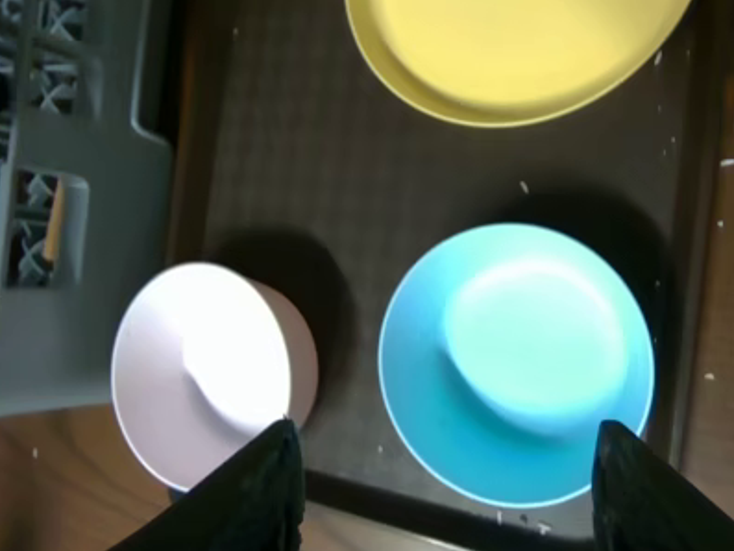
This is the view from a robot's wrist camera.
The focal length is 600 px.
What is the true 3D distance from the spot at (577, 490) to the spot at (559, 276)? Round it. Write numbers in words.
Ten centimetres
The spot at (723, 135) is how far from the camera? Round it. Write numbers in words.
Twenty-six centimetres
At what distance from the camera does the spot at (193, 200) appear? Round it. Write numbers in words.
Thirty-nine centimetres
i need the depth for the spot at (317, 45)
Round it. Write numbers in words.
Thirty-six centimetres
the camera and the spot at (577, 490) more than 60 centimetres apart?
No
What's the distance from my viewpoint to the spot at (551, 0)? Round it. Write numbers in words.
Twenty-nine centimetres
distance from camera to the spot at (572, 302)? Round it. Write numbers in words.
Twenty-eight centimetres
